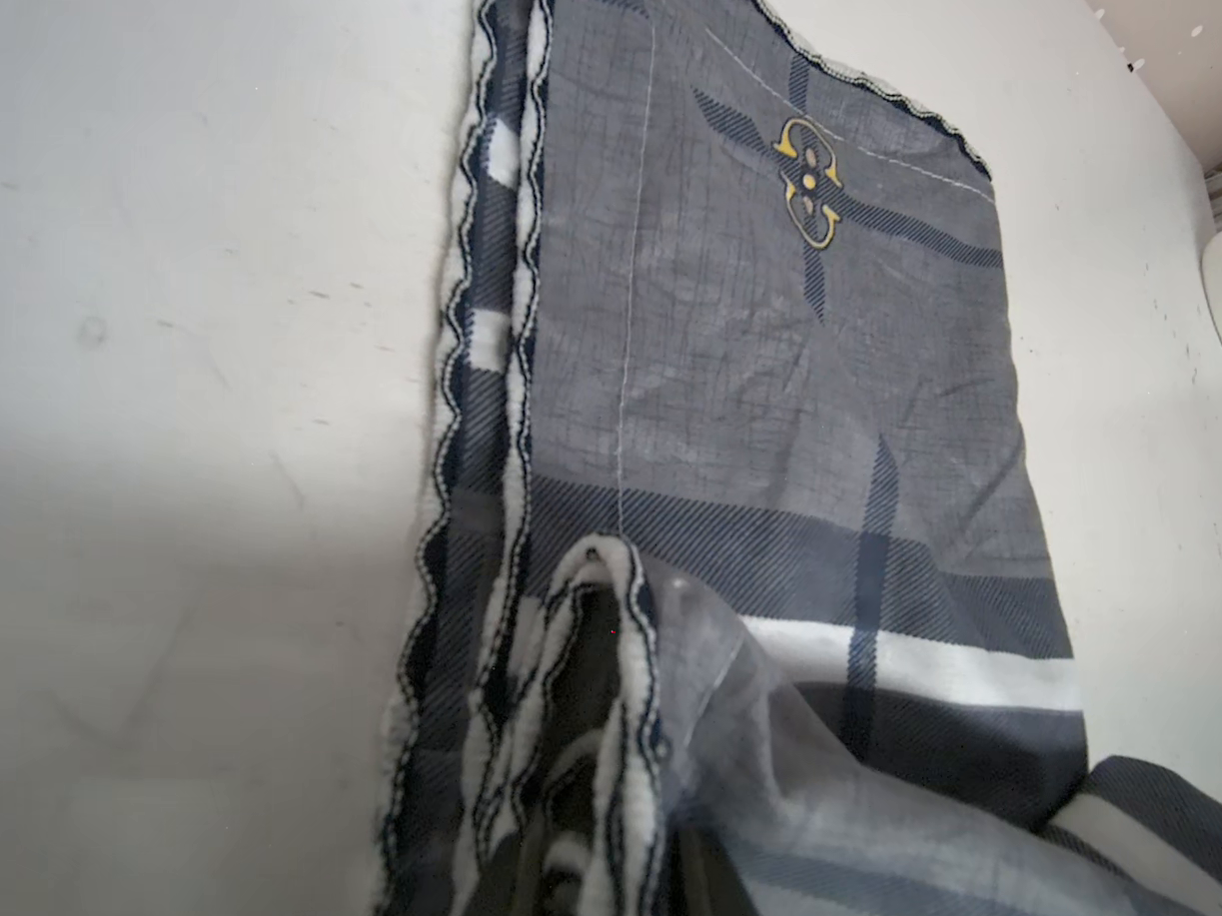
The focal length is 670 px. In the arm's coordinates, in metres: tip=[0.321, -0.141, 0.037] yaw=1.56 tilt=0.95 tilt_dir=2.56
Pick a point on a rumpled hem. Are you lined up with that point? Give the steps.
Rumpled hem: pixel (629, 718)
Spot straight below the gripper: (524, 826)
Error right in the image ≈ -0.012 m, after correcting for the viewing angle (in raw pixels, the point is right of the landing spot)
Error up in the image ≈ 0.018 m
Image right, in the arm's axes = (cos(yaw), sin(yaw)) = (cos(1.56), sin(1.56)) = (0.011, 1.000)
Image up, in the arm's axes = (-sin(yaw), cos(yaw)) = (-1.000, 0.011)
Move = error right × image right + error up × image up = -0.012 × (0.011, 1.000) + 0.018 × (-1.000, 0.011) = (-0.018, -0.012) m
New position = tip + move = (0.321, -0.141) + (-0.018, -0.012) = (0.303, -0.153) m
Length of the move = √((-0.018)² + (-0.012)²) = 0.022 m
Lined up (within 0.02 m)? 0.022 ≥ 0.02, so no
